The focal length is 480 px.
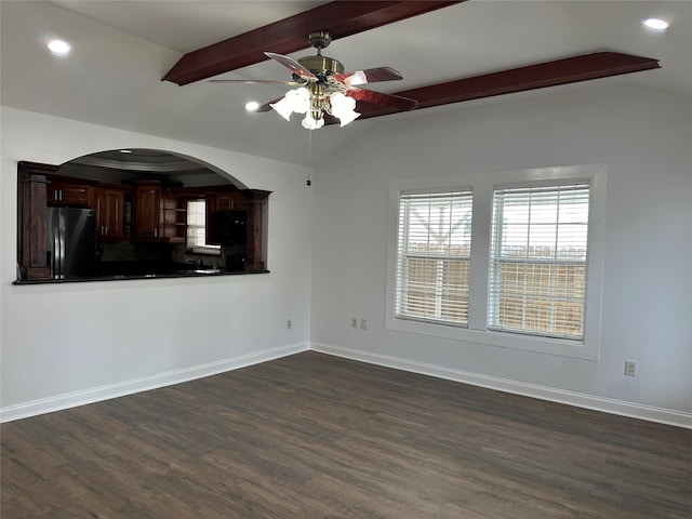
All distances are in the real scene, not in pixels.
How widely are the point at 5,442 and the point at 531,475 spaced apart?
344cm

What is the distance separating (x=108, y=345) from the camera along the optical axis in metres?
4.19

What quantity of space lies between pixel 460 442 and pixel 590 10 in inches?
113

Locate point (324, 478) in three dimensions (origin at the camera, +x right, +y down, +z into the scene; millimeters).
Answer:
(-127, 1318, 2889)

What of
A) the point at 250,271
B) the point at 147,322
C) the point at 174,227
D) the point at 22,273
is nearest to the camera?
the point at 22,273

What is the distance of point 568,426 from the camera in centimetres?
382

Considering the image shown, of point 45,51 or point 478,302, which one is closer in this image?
point 45,51

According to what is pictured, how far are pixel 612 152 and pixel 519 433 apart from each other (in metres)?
2.48

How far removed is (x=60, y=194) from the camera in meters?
6.22

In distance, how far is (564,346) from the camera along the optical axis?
14.3ft

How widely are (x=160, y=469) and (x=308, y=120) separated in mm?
2288

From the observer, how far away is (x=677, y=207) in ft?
12.7

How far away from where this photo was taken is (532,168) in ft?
14.8

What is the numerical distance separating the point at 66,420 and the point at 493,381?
3760 millimetres

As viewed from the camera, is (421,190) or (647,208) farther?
(421,190)

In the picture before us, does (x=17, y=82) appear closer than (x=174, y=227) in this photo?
Yes

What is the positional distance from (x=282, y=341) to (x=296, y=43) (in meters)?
3.76

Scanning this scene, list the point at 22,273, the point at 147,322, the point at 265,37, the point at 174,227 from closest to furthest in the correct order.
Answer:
the point at 265,37 < the point at 22,273 < the point at 147,322 < the point at 174,227

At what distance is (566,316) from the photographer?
4.41 meters

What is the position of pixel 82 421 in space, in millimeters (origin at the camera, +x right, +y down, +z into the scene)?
(-1994, 1224, 3635)

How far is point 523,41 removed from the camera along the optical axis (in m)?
3.20

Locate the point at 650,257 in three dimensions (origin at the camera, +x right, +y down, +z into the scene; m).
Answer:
(2.51, -0.01, 3.96)

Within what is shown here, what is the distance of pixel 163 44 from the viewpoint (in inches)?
135
